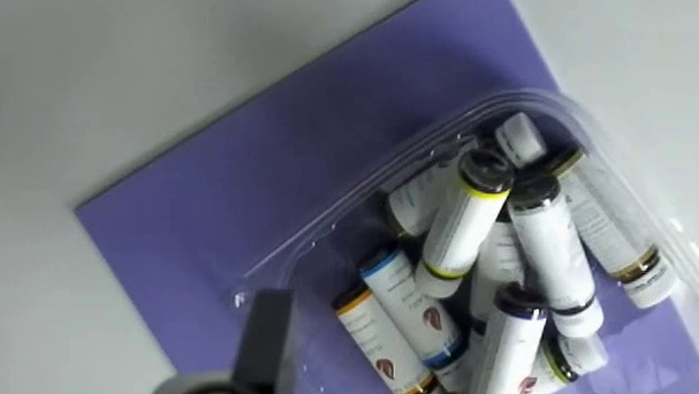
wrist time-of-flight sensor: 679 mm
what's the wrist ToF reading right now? The wrist time-of-flight sensor reads 679 mm.
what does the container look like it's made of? Clear plastic, by the look of it
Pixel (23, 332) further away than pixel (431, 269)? Yes
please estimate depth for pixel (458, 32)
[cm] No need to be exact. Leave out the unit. 38
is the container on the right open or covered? It's open at the top, with no lid on it.
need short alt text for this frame Small labelled bottles in a see-through container
